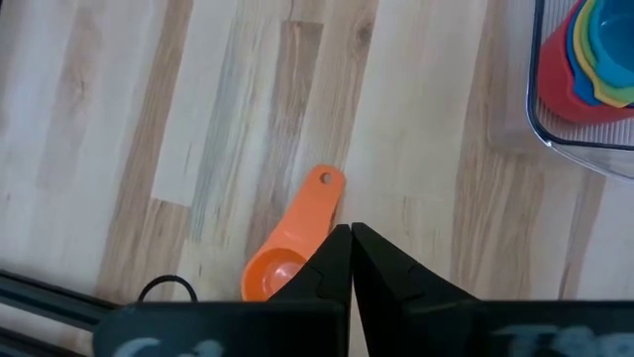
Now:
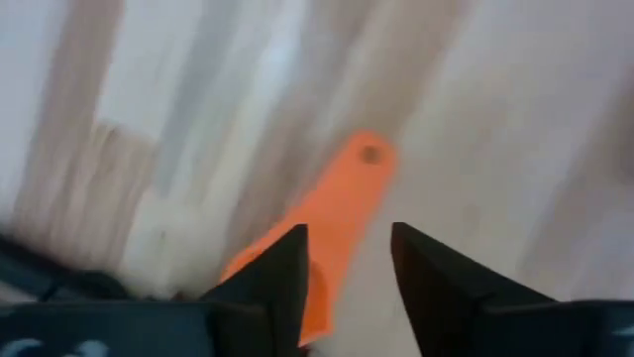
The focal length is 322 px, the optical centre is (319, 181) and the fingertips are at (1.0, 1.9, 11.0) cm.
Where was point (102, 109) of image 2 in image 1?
[155, 190]
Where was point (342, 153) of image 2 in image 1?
[308, 180]
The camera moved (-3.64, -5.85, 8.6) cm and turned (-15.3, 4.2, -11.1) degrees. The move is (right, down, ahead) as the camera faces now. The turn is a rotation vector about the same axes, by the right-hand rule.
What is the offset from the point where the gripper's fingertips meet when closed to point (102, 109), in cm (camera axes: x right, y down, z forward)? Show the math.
Match in image 1: (155, 190)
Lens distortion: small
Corrected for the turn = (155, 190) rotated by (15.3, -4.2, 11.1) degrees = (126, 64)
Disparity in y = 64 − 109 = -45 px
Pixels from centre = 64 − 181 = -117 px
Depth = (focal length × move down − pixels from centre × move ahead) / disparity = (322 × (-5.85) − (-117) × 8.6) / (-45) = (-1883.7 − (-1006.2)) / (-45) = -877.5 / (-45) = 19.5 cm
Right of the camera ≈ -13.3 cm
Down from the camera ≈ -4.4 cm
Offset = (right, down, depth) − fingertips = (-13.3, -4.4, 19.5) − (1.0, 1.9, 11.0) = (-14.3, -6.3, 8.5) cm
Between the fingers? no
